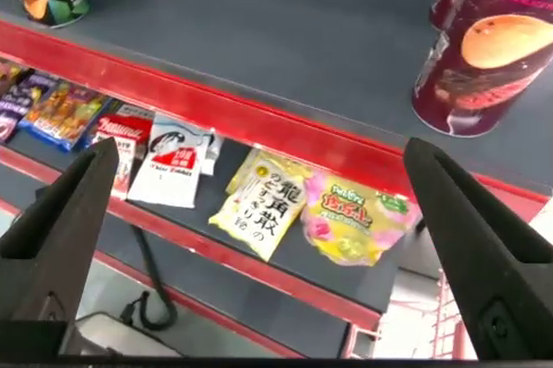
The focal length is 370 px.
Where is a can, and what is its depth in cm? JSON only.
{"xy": [528, 0], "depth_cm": 18.7}
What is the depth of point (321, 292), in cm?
63.0
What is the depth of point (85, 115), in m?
0.83
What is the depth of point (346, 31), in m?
0.35
